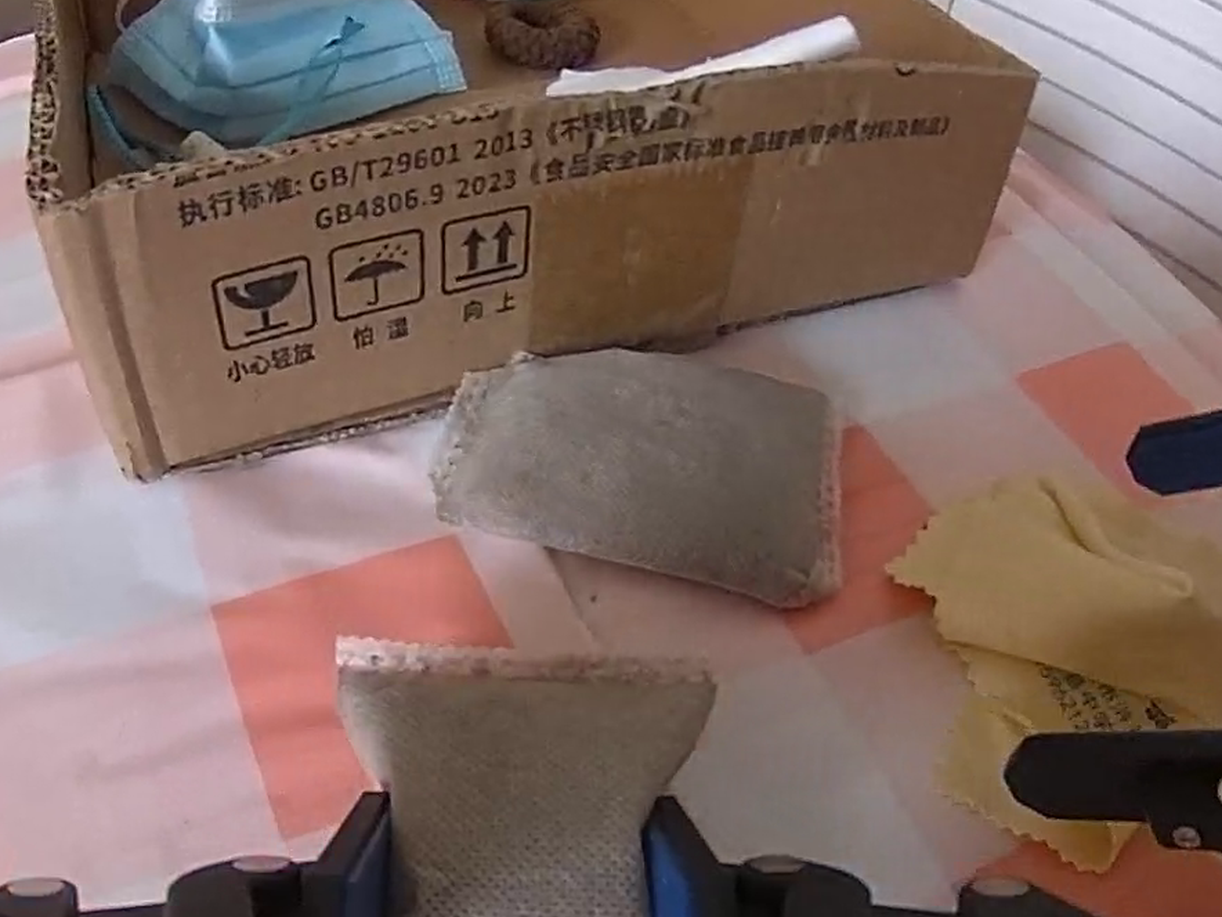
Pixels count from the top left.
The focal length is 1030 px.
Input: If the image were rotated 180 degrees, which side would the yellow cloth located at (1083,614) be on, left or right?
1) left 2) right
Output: 1) left
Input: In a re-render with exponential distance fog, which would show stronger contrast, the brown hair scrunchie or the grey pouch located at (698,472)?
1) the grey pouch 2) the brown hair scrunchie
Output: 1) the grey pouch
